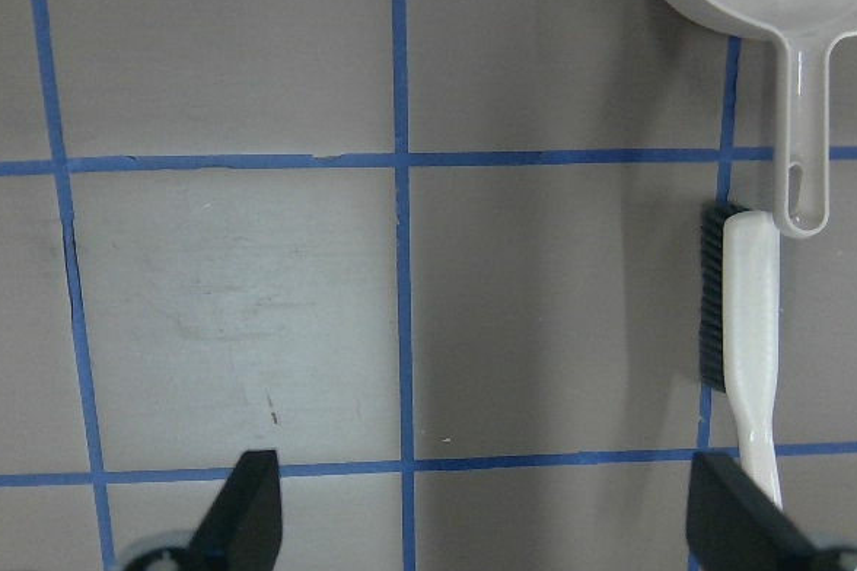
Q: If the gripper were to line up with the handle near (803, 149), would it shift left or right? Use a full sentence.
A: Compared with the jaws, the handle near (803, 149) is off to the right.
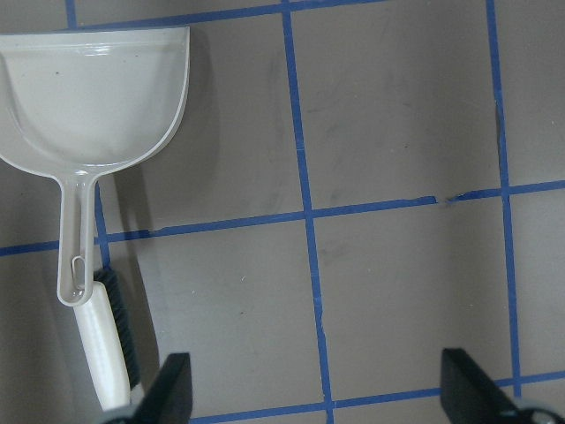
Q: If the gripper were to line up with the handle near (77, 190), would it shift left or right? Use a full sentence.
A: Compared with the jaws, the handle near (77, 190) is off to the left.
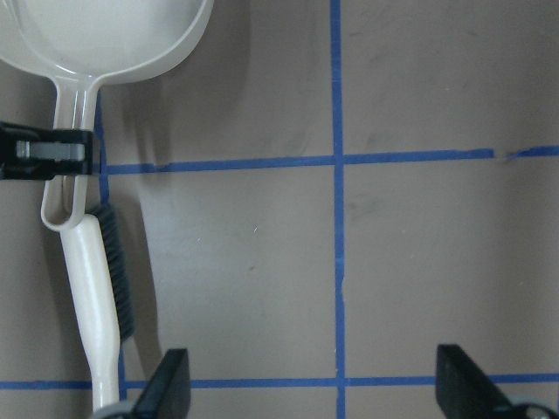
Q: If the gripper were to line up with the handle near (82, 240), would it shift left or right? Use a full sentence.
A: Compared with the jaws, the handle near (82, 240) is off to the left.
